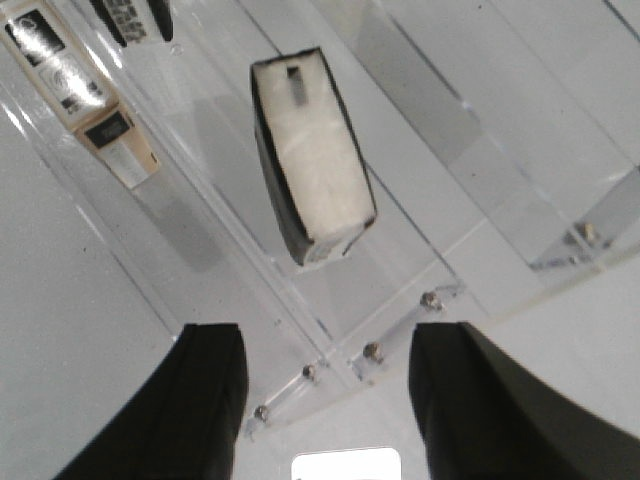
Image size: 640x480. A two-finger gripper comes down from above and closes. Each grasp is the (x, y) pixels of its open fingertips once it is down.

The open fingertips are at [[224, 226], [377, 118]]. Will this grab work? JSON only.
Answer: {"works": true}

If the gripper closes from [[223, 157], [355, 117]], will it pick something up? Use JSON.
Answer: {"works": true}

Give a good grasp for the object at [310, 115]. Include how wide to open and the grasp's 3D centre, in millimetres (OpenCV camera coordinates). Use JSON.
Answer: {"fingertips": [[233, 189], [369, 153]], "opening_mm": 49, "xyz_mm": [-5, -20, 168]}

